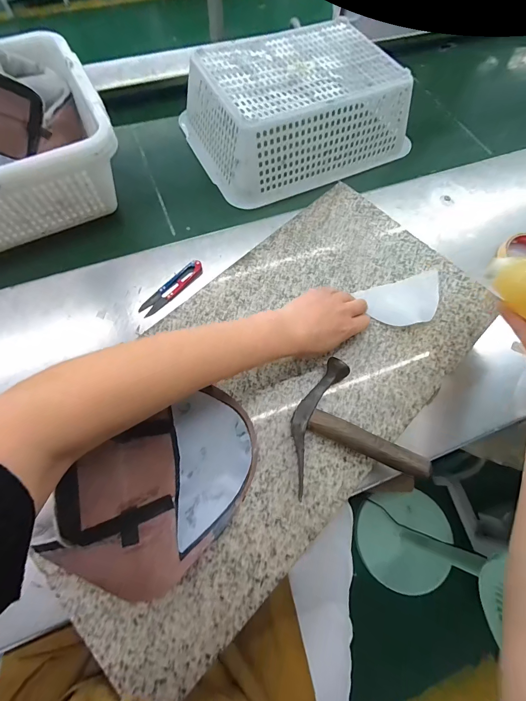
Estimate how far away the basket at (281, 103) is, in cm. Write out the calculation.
Endpoints: (178, 119), (408, 119)
Real size ~ 41.8 cm
Apparent size = 408 - 178 = 230 px
Focal length ~ 320 px
Depth = focal length * real size / apparent size = 320 * 41.8 / 230 = 58.2 cm
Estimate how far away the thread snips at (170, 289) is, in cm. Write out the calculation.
Endpoints: (140, 312), (200, 261)
Real size ~ 10.8 cm
Apparent size = sqrt((200 - 140)**2 + (312 - 261)**2) = 79 px
Depth = focal length * real size / apparent size = 320 * 10.8 / 79 = 43.7 cm
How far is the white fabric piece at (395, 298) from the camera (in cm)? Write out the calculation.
Endpoints: (355, 298), (438, 273)
Real size ~ 11.5 cm
Apparent size = sqrt((438 - 355)**2 + (298 - 273)**2) = 87 px
Depth = focal length * real size / apparent size = 320 * 11.5 / 87 = 42.3 cm
